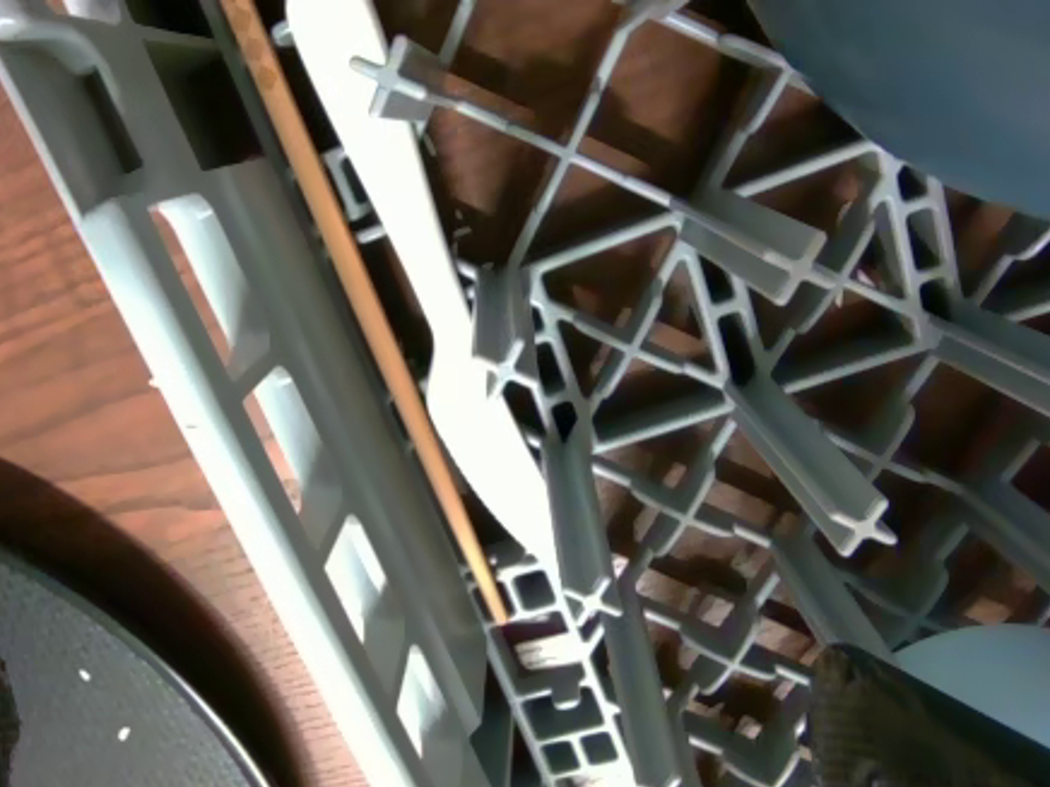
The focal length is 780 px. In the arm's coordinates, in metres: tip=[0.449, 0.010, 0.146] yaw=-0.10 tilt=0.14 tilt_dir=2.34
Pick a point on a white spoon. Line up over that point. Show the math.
White spoon: pixel (473, 415)
Going straight down, the gripper lands at: (462, 406)
Offset right in the image ≈ 0.003 m
Offset up in the image ≈ -0.003 m
Image right, in the arm's axes = (cos(yaw), sin(yaw)) = (cos(-0.10), sin(-0.10)) = (0.995, -0.100)
Image up, in the arm's axes = (-sin(yaw), cos(yaw)) = (0.100, 0.995)
Move = offset right × image right + offset up × image up = 0.003 × (0.995, -0.100) + (-0.003) × (0.100, 0.995) = (0.003, -0.003) m
Target = tip + move = (0.449, 0.010) + (0.003, -0.003) = (0.452, 0.007) m
Length of the move = √(0.003² + (-0.003)²) = 0.004 m
Lined up to begin with (within 0.02 m)? 0.004 < 0.02, so yes
